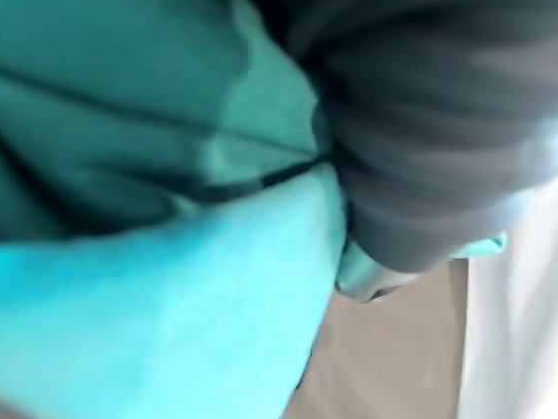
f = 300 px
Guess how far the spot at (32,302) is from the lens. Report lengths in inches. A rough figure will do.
2 in

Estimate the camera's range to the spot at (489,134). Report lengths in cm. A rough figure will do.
7 cm

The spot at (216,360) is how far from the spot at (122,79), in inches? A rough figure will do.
3 in

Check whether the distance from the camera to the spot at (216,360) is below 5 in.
yes

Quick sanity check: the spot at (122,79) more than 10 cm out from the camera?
no

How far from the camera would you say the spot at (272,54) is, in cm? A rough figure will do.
8 cm

